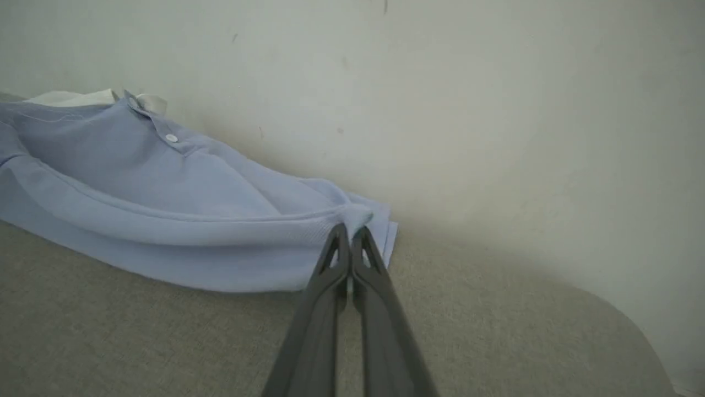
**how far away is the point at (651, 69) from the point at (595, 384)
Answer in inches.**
roughly 11.6in

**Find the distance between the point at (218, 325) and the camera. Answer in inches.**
roughly 8.3in

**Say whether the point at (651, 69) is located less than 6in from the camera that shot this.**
no

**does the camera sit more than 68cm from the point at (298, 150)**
no

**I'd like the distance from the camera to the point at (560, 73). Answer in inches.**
roughly 10.3in

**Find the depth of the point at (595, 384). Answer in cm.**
roughly 23.3cm

